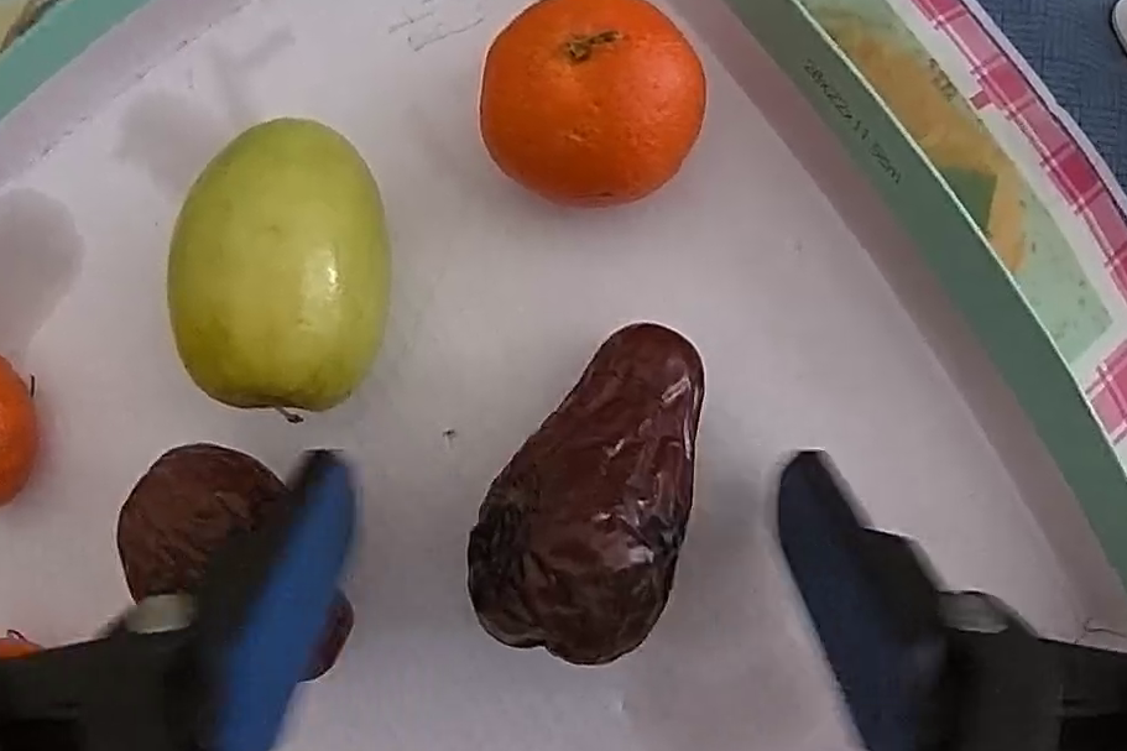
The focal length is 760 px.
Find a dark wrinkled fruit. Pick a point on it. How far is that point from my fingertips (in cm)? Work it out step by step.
Where the fingertips would meet: at (566, 476), depth ≈ 12.9 cm
Dark wrinkled fruit: at (573, 548), depth ≈ 9.9 cm
Ahead = object depth - fingertip depth = 9.9 - 12.9 = -3.0 cm
Right of the fingertips ≈ 0.1 cm
Down from the fingertips ≈ 0.2 cm
Total distance = √(ahead² + right² + down²) = √((-3.0)² + 0.1² + 0.2²) = 3.0 cm
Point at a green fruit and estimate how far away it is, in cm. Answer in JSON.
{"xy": [277, 280], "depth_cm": 10.8}
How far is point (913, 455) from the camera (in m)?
0.127
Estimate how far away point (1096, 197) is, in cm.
13.9
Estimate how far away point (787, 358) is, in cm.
13.4
